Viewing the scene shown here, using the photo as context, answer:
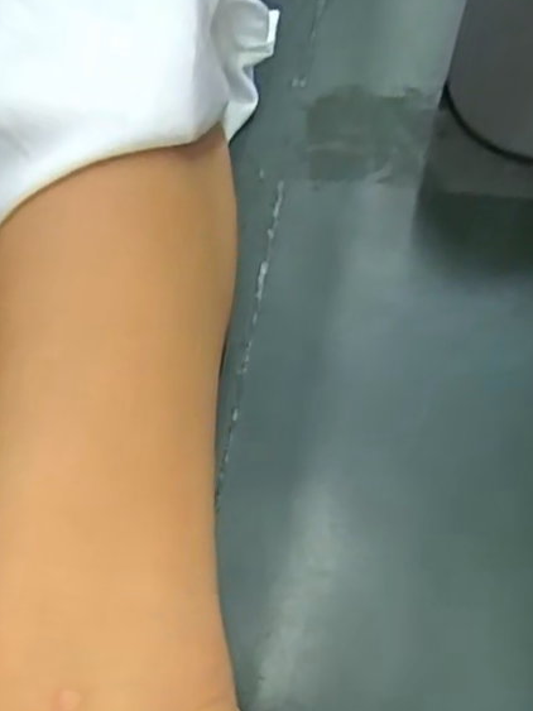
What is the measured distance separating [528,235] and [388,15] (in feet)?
0.28

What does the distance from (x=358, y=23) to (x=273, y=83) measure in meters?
0.04

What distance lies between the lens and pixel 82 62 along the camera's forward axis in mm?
165

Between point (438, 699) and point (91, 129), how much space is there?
21.0cm

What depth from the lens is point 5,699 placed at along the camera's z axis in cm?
10.0

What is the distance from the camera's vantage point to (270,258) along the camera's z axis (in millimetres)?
217

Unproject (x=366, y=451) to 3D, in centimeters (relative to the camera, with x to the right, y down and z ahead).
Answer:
(3.0, 3.1, 23.2)

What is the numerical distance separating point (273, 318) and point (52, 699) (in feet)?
0.42

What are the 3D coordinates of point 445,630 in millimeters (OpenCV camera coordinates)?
(62, 97, 254)

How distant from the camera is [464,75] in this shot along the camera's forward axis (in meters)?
0.23

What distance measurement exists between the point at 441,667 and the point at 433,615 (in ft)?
0.06

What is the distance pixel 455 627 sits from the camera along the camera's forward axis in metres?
0.25

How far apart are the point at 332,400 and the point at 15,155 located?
0.346 ft

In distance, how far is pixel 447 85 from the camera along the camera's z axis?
0.24 m

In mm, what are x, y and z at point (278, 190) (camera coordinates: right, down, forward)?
(2, -43, 228)

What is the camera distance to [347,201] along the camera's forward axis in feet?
0.74

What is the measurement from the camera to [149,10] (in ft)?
0.57

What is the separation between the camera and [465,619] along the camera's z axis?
0.25 meters
